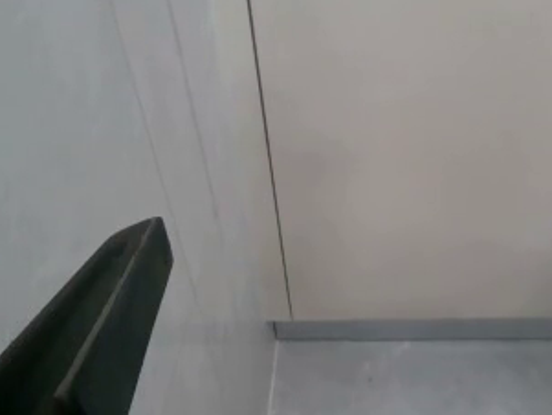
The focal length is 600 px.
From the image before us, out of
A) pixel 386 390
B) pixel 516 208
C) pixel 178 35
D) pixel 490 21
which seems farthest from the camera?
pixel 386 390

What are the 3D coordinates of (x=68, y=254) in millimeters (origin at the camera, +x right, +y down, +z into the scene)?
(-87, 20, 265)

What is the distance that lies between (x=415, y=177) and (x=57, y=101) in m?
0.44

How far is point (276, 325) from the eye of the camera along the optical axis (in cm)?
87.6

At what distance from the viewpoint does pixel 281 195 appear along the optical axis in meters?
0.66

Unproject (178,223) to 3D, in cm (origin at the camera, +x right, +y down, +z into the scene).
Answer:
(-6.3, 1.1, 40.6)

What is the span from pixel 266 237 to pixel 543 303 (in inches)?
14.53

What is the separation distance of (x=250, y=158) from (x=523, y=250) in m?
0.34

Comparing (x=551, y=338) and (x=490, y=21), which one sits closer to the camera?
(x=490, y=21)

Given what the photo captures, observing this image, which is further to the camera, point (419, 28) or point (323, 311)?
point (323, 311)

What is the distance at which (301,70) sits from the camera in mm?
563

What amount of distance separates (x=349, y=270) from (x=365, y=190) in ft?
0.41

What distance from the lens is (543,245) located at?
0.67 m

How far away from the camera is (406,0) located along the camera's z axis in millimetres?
510

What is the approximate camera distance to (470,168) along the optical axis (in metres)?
0.61

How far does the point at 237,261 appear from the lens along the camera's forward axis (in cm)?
59.5

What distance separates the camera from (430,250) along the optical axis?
690 mm

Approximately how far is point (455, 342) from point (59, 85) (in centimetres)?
74.4

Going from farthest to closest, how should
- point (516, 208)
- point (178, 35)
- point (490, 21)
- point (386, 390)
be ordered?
point (386, 390)
point (516, 208)
point (490, 21)
point (178, 35)

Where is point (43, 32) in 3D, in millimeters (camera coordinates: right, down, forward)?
(-88, -66, 246)

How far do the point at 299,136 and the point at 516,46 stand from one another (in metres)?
0.22

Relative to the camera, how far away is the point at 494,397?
780 millimetres

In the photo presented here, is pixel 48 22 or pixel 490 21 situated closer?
pixel 48 22
